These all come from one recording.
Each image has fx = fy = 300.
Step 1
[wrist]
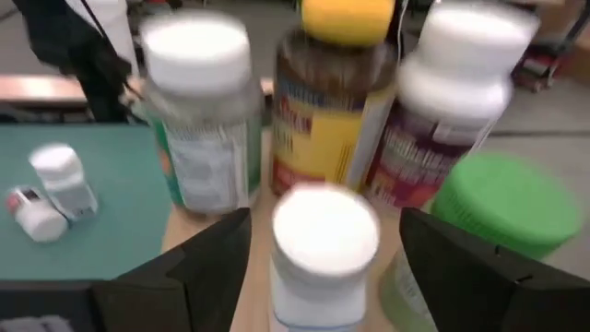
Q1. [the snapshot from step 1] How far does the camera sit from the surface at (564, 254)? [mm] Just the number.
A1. 1408

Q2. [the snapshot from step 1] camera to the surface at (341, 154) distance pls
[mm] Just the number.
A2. 174

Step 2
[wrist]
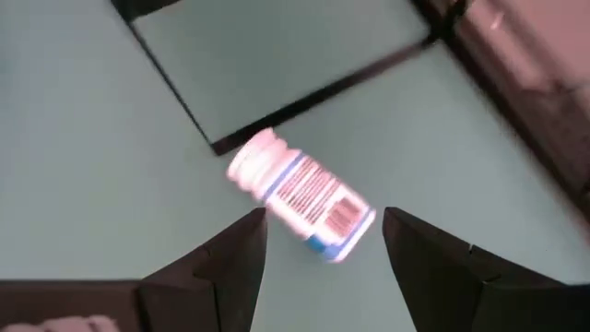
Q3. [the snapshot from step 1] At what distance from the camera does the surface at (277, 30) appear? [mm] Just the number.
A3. 2944

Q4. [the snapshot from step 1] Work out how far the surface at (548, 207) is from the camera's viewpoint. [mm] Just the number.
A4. 105

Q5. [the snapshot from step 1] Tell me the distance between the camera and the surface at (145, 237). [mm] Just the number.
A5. 352

